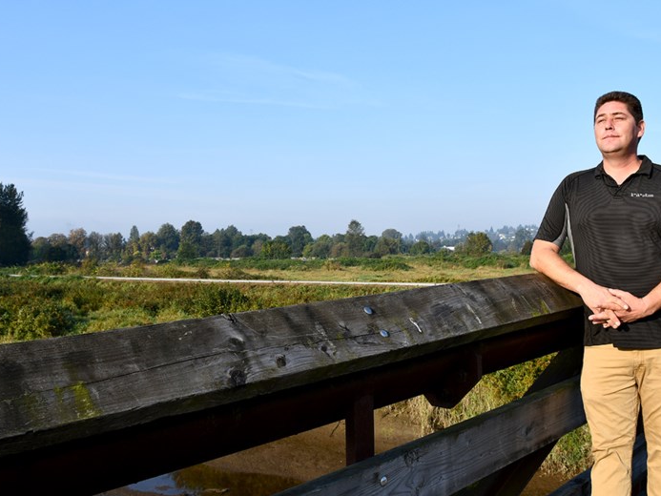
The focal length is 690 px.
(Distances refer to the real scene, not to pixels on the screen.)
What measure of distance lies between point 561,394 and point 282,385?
1505 millimetres

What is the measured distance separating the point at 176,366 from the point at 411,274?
40.5 meters

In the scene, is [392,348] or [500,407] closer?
[392,348]

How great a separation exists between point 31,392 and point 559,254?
6.73ft

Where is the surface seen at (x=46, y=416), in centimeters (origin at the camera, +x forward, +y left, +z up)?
(109, 44, -26)

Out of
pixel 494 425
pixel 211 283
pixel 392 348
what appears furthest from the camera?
pixel 211 283

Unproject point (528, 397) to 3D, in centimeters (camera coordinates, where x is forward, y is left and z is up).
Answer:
(240, -70, -53)

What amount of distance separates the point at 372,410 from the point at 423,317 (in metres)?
0.29

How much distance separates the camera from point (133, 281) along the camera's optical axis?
102 ft

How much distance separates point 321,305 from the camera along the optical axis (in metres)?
1.58

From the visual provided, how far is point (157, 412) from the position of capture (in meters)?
1.22

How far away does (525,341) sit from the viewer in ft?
8.16

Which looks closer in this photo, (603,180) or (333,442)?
(603,180)

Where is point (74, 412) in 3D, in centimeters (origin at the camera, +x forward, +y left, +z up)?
(112, 41, -26)

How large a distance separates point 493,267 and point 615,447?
4839 cm

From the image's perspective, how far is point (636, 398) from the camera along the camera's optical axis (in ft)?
8.50

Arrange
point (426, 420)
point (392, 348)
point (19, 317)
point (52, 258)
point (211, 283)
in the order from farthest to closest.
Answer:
point (52, 258)
point (211, 283)
point (19, 317)
point (426, 420)
point (392, 348)

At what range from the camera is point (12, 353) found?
43.5 inches

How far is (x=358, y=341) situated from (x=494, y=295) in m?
0.73

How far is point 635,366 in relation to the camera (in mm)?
2525

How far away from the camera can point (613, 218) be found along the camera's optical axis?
96.8 inches

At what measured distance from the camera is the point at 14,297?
78.1 ft
